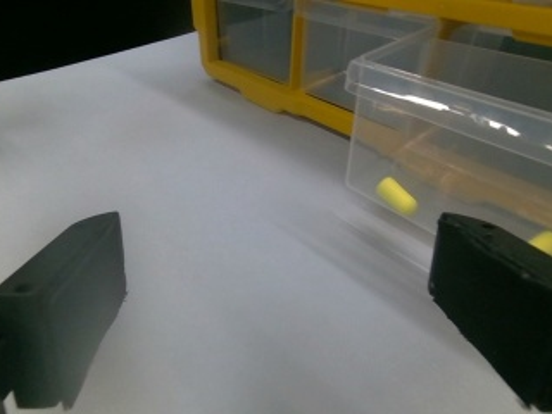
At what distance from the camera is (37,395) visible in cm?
6.2

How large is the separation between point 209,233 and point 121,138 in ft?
0.51

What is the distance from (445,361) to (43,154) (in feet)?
1.08

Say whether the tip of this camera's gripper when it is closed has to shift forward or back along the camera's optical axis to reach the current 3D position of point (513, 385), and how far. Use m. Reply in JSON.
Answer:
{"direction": "back", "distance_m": 0.037}

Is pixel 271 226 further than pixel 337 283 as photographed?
Yes

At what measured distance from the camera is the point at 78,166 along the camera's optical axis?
0.966 ft

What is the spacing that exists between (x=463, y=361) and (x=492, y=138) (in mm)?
101

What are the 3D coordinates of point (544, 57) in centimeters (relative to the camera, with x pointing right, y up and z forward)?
(14.6, 8.2, 21.8)

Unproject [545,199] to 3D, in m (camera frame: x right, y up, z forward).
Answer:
(0.108, 0.003, 0.160)

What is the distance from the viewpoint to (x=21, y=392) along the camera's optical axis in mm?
62

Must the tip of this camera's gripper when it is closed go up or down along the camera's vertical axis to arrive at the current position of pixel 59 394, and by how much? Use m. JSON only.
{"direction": "down", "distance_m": 0.027}

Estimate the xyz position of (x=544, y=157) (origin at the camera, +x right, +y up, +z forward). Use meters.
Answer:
(0.097, 0.018, 0.145)

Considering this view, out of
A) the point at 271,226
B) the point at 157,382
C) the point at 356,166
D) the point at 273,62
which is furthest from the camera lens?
the point at 273,62

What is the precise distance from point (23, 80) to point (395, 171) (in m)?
0.46

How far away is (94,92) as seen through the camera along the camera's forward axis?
0.41 meters

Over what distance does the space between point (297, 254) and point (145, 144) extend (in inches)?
7.10

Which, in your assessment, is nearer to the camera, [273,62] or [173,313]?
[173,313]

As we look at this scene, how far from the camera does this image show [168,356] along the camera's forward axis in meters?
0.17

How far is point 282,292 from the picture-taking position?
206mm

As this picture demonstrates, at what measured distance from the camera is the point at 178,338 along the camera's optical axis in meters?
0.18

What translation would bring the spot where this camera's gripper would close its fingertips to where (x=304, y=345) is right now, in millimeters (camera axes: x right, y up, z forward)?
(15, -61, 70)

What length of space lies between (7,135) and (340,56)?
1.018 feet

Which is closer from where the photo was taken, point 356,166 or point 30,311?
point 30,311

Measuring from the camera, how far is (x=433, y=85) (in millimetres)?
164

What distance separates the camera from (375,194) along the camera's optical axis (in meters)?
0.22

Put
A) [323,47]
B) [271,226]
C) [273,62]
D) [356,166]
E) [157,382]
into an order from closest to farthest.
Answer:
[157,382], [356,166], [271,226], [323,47], [273,62]

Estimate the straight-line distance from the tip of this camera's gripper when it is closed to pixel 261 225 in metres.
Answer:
0.13
